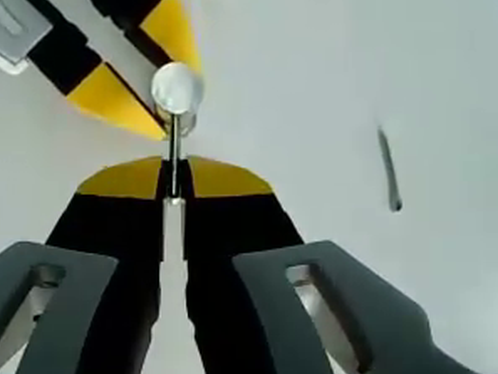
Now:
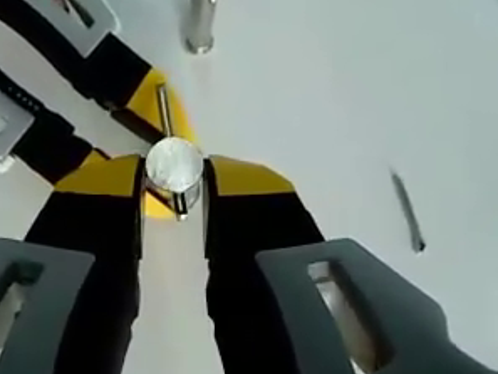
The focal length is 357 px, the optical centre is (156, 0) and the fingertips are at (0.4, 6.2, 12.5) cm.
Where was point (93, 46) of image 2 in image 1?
out of view
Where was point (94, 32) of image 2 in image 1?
out of view
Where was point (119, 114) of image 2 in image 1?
[132, 34]
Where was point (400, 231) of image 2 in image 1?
[380, 189]
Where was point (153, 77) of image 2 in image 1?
[168, 3]
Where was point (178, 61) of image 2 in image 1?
out of view
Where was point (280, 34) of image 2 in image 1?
out of view
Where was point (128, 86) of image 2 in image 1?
[144, 7]
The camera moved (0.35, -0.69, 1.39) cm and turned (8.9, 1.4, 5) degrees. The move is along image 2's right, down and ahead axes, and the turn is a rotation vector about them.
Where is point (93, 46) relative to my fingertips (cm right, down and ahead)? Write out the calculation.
In image 1: out of view, so can't triangulate
Depth ≈ 13.1 cm
Right of the camera = (x − centre x) × depth ÷ focal length = (93 − 156) × 13.1 ÷ 357 = -2.3 cm
Down from the camera = (y − centre y) × depth ÷ focal length = (46 − 0) × 13.1 ÷ 357 = 1.7 cm
From the fingertips = (right, down, depth) − fingertips = (-2.3, 1.7, 13.1) − (0.4, 6.2, 12.5) = (-2.7, -4.5, 0.6) cm
Between the fingers? no
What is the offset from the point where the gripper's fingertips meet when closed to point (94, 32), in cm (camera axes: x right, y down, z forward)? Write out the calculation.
In image 1: out of view, so can't triangulate
Depth ≈ 13.3 cm
Right of the camera = (x − centre x) × depth ÷ focal length = (94 − 156) × 13.3 ÷ 357 = -2.3 cm
Down from the camera = (y − centre y) × depth ÷ focal length = (32 − 0) × 13.3 ÷ 357 = 1.2 cm
From the fingertips = (right, down, depth) − fingertips = (-2.3, 1.2, 13.3) − (0.4, 6.2, 12.5) = (-2.7, -5.0, 0.8) cm
Between the fingers? no
